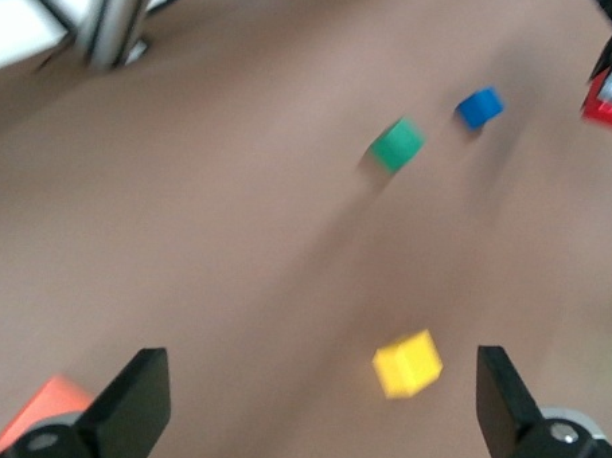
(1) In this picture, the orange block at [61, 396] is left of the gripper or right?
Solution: left
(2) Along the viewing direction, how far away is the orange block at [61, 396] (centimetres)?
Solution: 40.7 cm
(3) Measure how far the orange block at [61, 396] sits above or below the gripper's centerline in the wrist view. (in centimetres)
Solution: down by 14.5 cm
